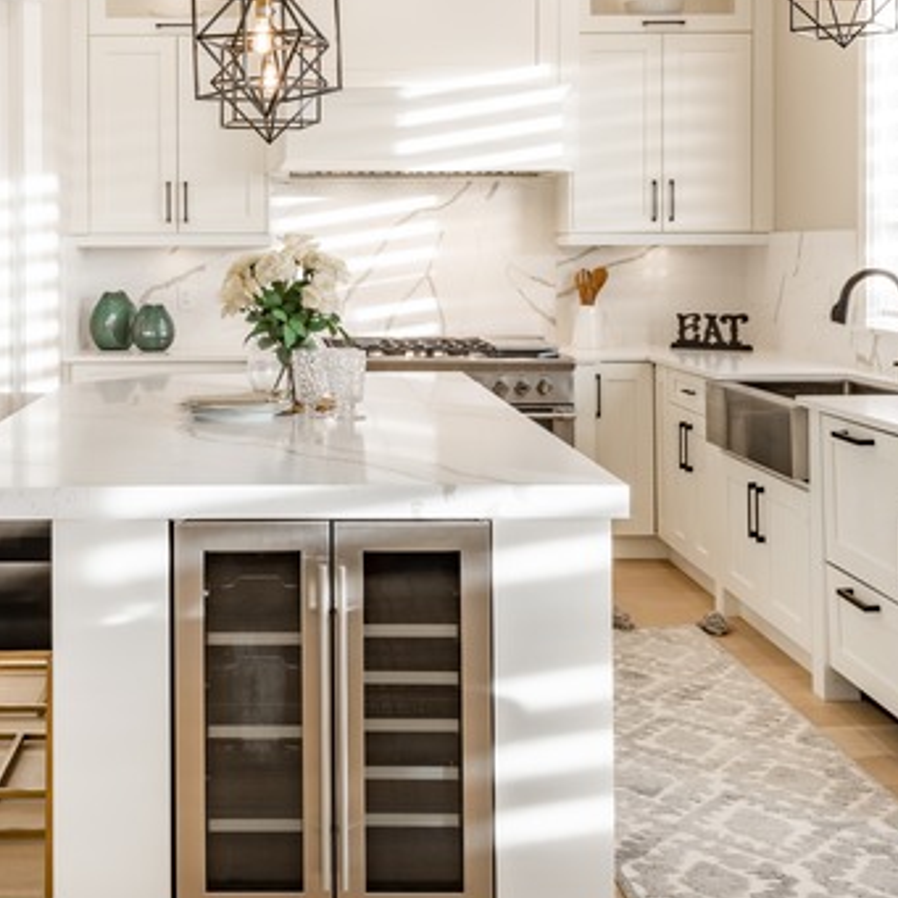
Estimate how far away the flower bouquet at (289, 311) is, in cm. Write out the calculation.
Edges: (294, 236), (294, 405)
Real size ≈ 38.5 cm
Size in the image = 405 - 236 = 169 px
Focal length ≈ 1470 px
Distance = focal length * real size / size in the image = 1470 * 38.5 / 169 = 334.9 cm
